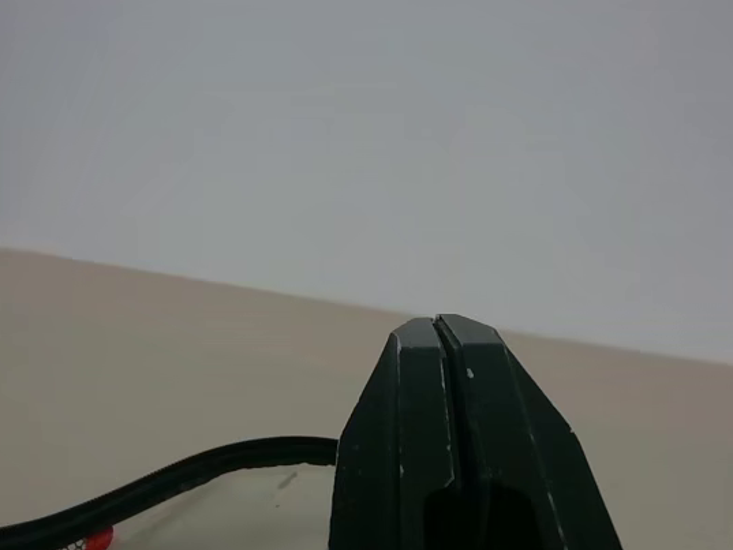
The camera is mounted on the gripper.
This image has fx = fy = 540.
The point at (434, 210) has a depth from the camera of 606mm.
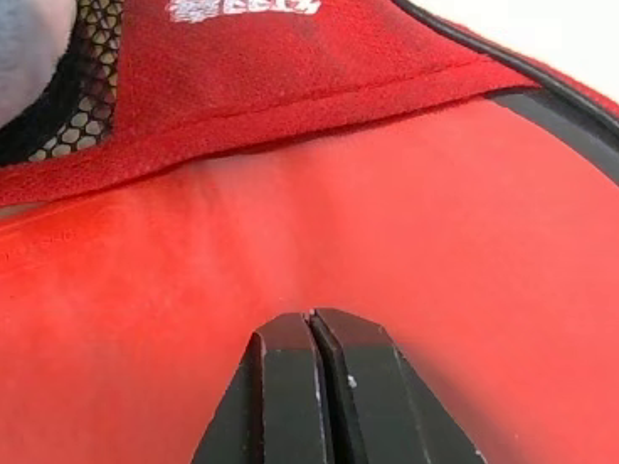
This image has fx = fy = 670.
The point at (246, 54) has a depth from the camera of 130mm.
